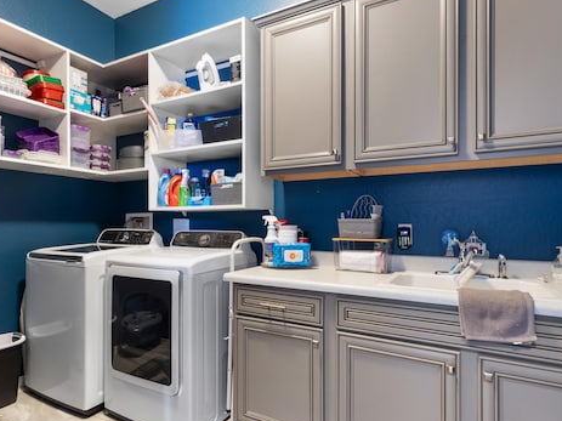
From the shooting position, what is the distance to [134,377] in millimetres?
1929

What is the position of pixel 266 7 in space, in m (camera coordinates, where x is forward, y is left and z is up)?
(2.56, 0.11, 1.39)

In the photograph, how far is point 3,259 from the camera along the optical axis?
7.81 ft

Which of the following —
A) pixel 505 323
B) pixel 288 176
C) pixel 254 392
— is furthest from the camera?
pixel 288 176

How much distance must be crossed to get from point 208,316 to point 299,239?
70 centimetres

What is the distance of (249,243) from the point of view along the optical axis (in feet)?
7.96

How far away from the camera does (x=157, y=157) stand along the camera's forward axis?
2602 mm

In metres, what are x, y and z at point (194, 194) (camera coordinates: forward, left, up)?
(2.57, 0.63, 0.11)

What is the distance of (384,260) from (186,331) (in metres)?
1.11

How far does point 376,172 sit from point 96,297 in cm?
182

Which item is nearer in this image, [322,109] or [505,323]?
[505,323]

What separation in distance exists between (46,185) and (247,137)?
1.68 m

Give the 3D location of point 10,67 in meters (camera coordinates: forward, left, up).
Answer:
(2.36, 1.83, 0.97)

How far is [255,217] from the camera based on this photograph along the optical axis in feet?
8.25

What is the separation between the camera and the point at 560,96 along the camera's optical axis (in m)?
1.55

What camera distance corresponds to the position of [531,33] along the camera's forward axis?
1.61m

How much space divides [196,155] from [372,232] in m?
1.36

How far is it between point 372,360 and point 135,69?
8.82ft

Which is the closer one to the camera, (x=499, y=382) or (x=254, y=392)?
(x=499, y=382)

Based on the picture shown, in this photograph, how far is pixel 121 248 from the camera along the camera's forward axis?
8.12ft

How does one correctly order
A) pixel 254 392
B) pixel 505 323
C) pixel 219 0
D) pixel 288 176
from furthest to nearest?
1. pixel 219 0
2. pixel 288 176
3. pixel 254 392
4. pixel 505 323

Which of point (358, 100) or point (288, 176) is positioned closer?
point (358, 100)

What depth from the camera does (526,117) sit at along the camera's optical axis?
161 cm
